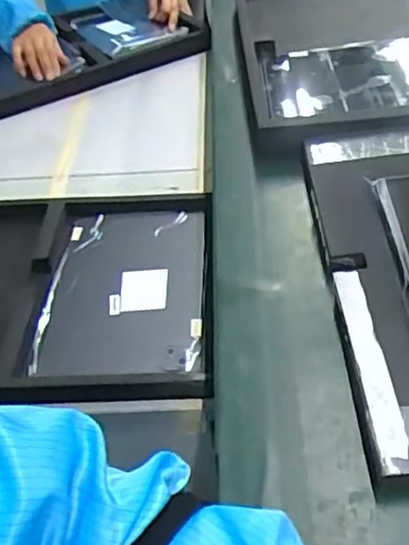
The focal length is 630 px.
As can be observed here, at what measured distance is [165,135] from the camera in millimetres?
933

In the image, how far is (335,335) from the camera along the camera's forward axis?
511mm

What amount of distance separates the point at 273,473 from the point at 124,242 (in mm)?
388

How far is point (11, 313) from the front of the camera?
0.72 metres

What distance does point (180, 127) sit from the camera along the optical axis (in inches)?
37.04

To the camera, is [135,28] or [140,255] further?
[135,28]

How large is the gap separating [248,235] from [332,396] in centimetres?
19.7

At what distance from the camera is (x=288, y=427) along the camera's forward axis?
1.498 ft

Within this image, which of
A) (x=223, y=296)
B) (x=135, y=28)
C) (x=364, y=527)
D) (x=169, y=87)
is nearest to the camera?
(x=364, y=527)

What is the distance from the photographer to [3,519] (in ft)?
1.02

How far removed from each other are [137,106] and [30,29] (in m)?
0.22

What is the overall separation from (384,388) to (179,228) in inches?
14.88

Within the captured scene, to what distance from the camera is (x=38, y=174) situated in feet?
2.94

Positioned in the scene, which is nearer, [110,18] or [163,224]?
[163,224]

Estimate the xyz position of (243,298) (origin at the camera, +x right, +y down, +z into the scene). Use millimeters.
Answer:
(34, 23, 556)

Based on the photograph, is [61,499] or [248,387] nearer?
[61,499]

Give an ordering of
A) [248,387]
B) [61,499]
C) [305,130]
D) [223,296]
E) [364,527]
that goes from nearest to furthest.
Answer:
[61,499]
[364,527]
[248,387]
[223,296]
[305,130]

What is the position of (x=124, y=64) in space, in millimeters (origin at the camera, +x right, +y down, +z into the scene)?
(-134, -348, 1060)

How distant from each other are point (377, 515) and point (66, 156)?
690mm

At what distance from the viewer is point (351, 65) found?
0.79 meters

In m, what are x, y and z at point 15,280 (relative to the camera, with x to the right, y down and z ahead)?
(-0.218, 0.009, 0.741)

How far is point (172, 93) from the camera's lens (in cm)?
101.0

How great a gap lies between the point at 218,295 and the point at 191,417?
135 millimetres
